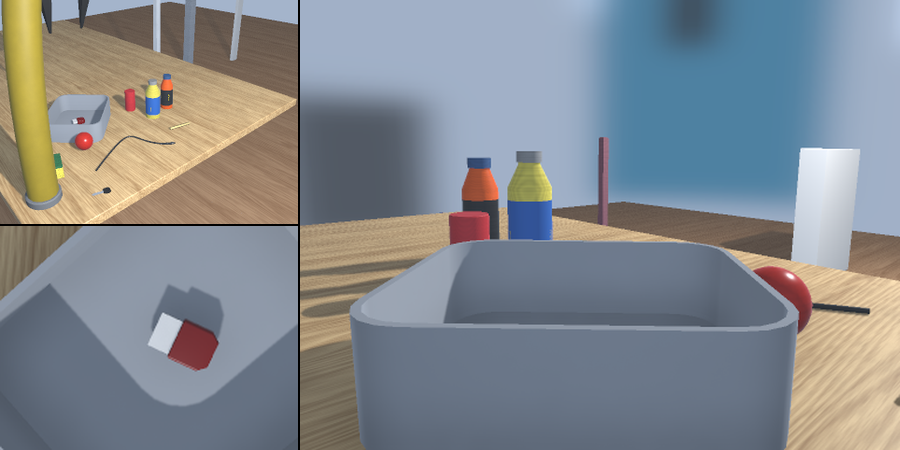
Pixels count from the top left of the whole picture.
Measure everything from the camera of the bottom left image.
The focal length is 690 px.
How far away from the viewer does pixel (40, 415) sit in m?
Answer:
0.470 m
From this vantage point, how far off is the bin @ (153, 418) in m?
Answer:
0.465 m
Depth estimate for the plug @ (183, 341), please. In m, please.
Answer:
0.443 m
Compute the norm of the vector from the bin @ (153, 418) to pixel (235, 345). In m, please.
Answer:
0.074 m
What's the depth of pixel (235, 345) in this frame in m?
Answer:
0.456 m
From where this photo was taken, how far away is pixel (85, 288) in m?
Answer:
0.457 m
Guess how far pixel (171, 349) is from the lens. In m, please.
Answer:
0.444 m
Depth estimate for pixel (186, 302), please. In m, please.
Answer:
0.454 m
